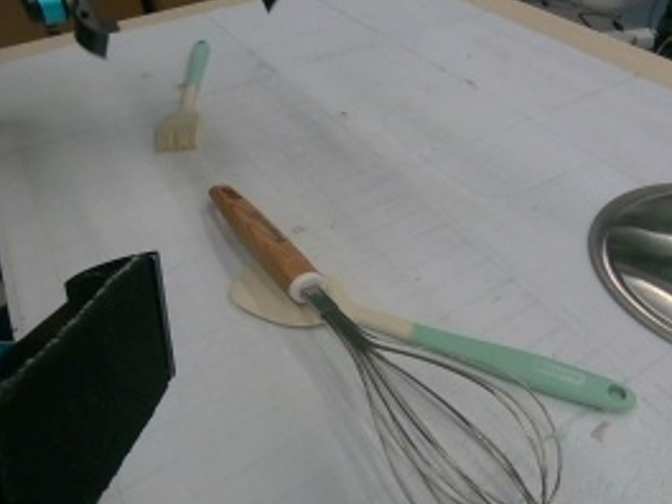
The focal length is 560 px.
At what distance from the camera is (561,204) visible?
0.344 meters

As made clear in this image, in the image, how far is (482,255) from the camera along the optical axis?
1.038 ft

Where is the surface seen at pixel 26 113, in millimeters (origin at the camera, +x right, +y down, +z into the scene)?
(-266, -120, 493)

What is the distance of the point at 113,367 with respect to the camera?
7.8cm

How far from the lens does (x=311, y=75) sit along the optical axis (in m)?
0.508

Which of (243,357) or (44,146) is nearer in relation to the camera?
(243,357)

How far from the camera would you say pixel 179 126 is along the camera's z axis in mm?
443

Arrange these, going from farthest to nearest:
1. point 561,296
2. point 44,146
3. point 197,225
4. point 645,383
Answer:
point 44,146 > point 197,225 > point 561,296 > point 645,383

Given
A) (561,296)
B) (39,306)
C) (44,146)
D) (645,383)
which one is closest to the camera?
(645,383)

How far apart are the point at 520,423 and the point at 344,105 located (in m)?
0.306

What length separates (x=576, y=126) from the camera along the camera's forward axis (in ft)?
1.350

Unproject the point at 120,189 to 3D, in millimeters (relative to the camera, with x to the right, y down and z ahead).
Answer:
(-149, -44, 395)

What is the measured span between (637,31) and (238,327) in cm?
219.3

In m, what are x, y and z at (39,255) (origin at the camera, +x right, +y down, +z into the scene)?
(-0.181, 0.002, 0.349)

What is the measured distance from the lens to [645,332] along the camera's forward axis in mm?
266

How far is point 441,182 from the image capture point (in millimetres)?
372

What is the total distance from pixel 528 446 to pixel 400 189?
191 mm

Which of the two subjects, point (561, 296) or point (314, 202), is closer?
point (561, 296)

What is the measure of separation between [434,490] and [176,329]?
0.153m

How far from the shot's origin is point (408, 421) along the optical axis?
24.4 cm

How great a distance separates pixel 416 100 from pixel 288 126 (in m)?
0.109

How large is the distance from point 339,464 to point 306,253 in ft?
0.437

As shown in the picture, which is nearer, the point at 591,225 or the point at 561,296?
the point at 561,296
